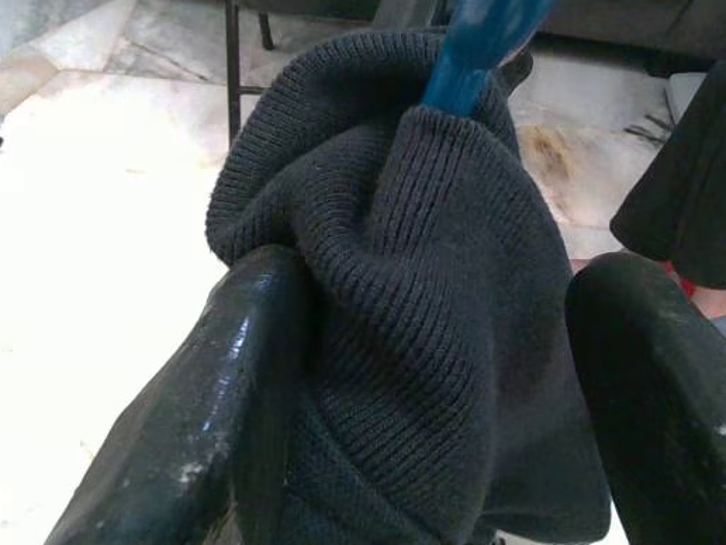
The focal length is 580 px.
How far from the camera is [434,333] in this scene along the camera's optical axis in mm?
81

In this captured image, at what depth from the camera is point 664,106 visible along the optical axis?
1193 mm

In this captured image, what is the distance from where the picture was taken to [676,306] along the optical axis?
73 mm

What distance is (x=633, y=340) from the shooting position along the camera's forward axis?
75 millimetres

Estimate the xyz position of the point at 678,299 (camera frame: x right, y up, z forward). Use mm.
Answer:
(43, -4, 75)

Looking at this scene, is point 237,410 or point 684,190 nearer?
point 237,410

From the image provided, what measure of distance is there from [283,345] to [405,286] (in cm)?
1.9

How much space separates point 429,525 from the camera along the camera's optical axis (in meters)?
0.09

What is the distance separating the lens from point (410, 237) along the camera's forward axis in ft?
0.28

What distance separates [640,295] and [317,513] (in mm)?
59

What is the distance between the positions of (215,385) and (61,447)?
804mm

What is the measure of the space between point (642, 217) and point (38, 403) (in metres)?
0.83

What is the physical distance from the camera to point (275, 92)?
104 millimetres

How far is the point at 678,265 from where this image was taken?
69.0 cm

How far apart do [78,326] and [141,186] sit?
0.26m

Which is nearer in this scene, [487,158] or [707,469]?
[707,469]

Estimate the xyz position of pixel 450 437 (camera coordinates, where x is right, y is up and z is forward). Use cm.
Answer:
(1.3, -2.5, 8.5)

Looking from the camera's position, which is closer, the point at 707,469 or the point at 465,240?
the point at 707,469

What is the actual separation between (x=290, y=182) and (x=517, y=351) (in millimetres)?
50

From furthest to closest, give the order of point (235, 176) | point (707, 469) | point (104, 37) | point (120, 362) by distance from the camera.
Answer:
point (104, 37) > point (120, 362) > point (235, 176) > point (707, 469)

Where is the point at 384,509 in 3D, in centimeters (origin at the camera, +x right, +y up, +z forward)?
(0.3, -3.6, 8.7)

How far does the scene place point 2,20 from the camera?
114.7 centimetres

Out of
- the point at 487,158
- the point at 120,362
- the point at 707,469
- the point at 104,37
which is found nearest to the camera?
the point at 707,469
